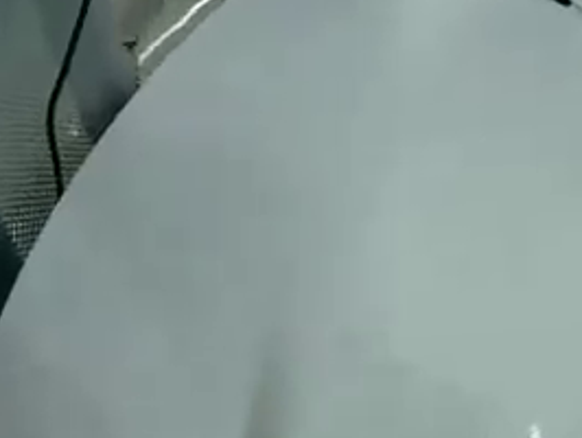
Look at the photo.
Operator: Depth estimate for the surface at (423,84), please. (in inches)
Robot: 14.5 in
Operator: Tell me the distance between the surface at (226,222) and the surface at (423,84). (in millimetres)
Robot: 225 mm
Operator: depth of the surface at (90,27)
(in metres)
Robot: 0.257 m
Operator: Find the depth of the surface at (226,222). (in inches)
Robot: 9.1 in
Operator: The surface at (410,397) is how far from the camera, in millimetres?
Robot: 188 mm
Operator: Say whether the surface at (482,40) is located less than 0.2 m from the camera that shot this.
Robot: No
